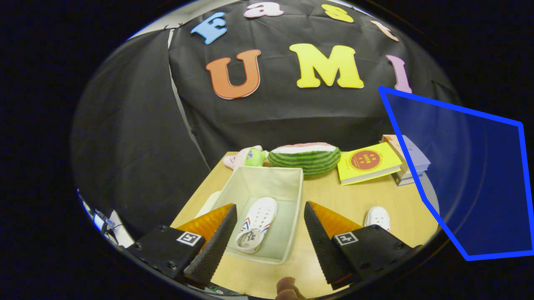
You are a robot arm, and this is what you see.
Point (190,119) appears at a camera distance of 817 mm.
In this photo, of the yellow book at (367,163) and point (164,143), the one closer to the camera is the yellow book at (367,163).
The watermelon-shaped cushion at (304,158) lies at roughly 458 mm from the camera.
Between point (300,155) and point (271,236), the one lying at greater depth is point (300,155).
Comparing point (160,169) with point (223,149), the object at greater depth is point (223,149).
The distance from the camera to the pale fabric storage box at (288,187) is 390 mm.
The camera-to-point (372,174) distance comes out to 387 mm.
